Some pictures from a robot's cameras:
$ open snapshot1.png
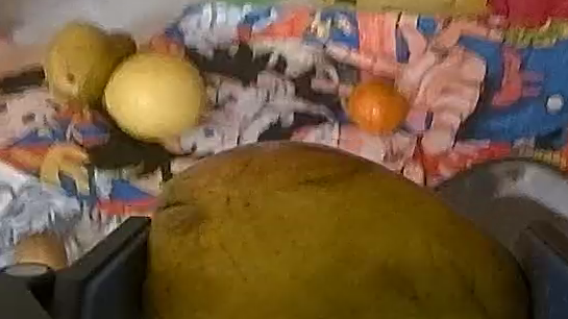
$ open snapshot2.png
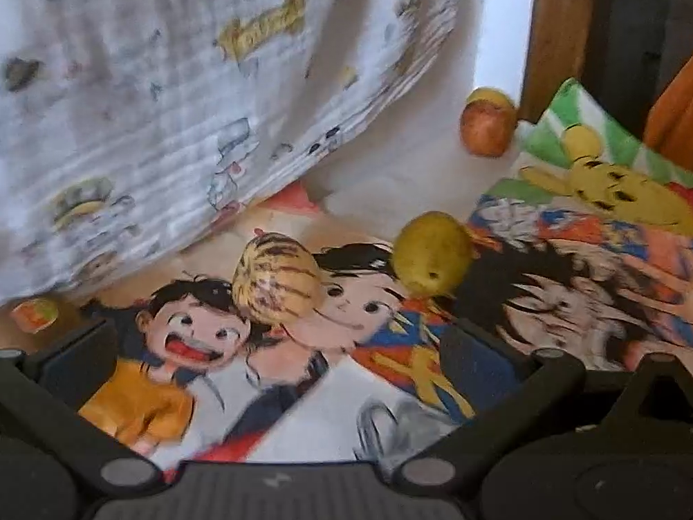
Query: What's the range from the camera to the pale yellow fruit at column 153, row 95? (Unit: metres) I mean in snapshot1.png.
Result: 0.46
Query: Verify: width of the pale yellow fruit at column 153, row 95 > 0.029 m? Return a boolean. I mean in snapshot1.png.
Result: True
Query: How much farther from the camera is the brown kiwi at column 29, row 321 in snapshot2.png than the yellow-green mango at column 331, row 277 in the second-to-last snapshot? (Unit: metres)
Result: 0.10
